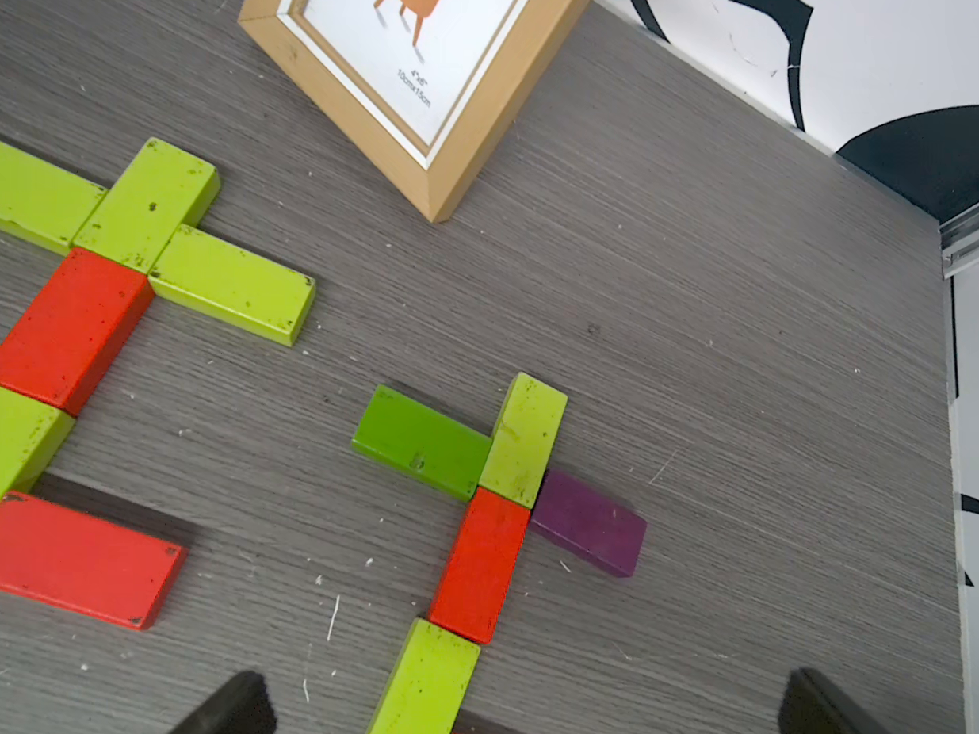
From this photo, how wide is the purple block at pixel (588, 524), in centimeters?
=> Probably around 3.0cm.
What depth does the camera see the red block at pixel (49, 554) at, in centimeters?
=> Its depth is about 18.8cm.
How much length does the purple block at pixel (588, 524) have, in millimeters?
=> Looks like 59mm.
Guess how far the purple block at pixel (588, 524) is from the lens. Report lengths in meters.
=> About 0.262m from the camera.
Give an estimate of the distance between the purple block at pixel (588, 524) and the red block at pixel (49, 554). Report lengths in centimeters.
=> Roughly 21.1cm.
